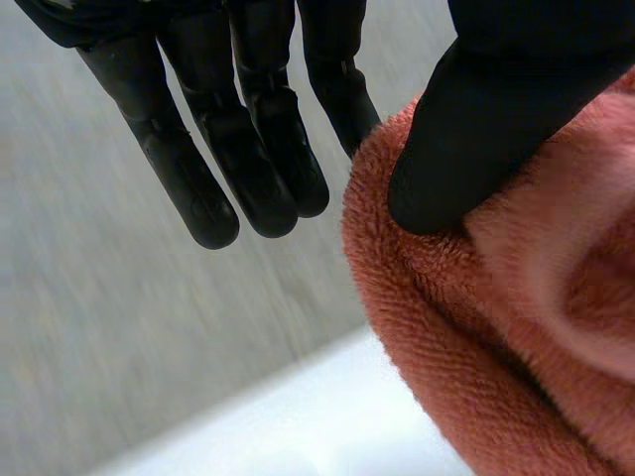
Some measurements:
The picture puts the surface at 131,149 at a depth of 0.507 meters.
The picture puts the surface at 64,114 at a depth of 0.479 meters.
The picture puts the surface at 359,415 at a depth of 0.388 meters.
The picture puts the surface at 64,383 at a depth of 0.461 meters.
